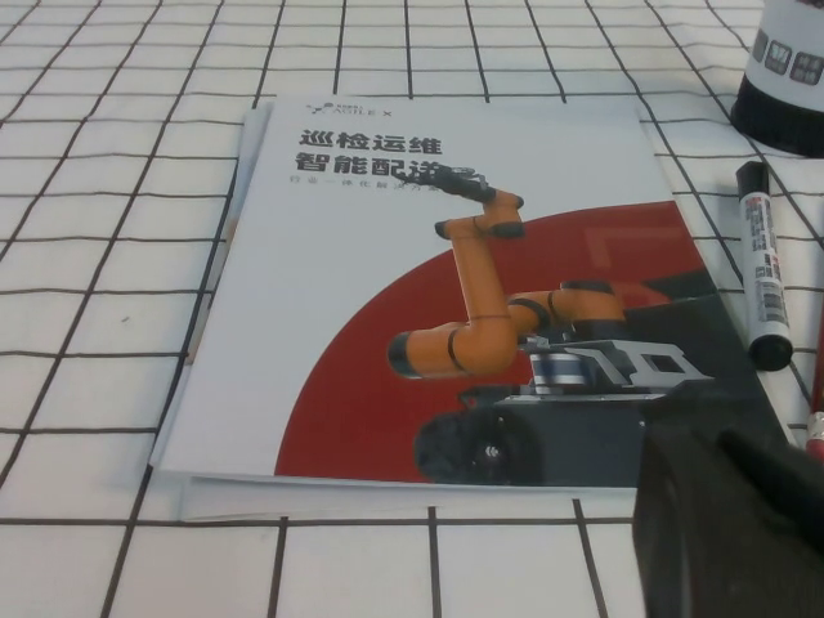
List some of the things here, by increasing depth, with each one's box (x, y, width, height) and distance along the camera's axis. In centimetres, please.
red marker: [806, 310, 18, 152]; 27.8 cm
black and white marker: [736, 161, 57, 210]; 30.0 cm
black and white cylinder: [731, 0, 93, 158]; 42.9 cm

